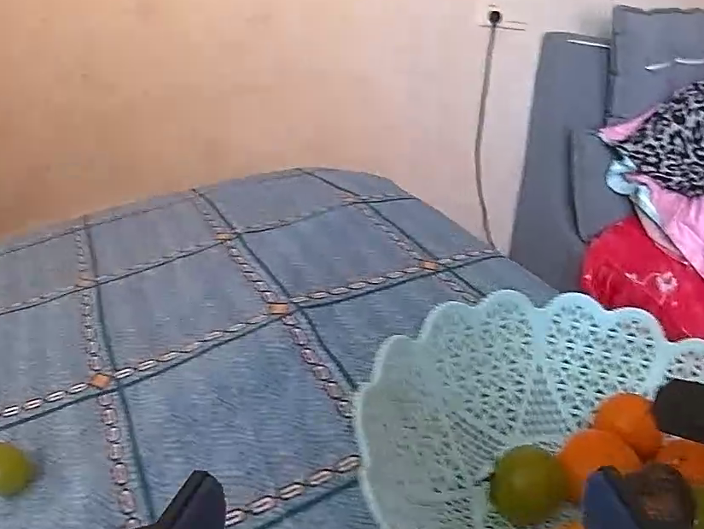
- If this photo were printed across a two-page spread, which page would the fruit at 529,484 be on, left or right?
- right
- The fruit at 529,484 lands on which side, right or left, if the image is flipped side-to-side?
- left
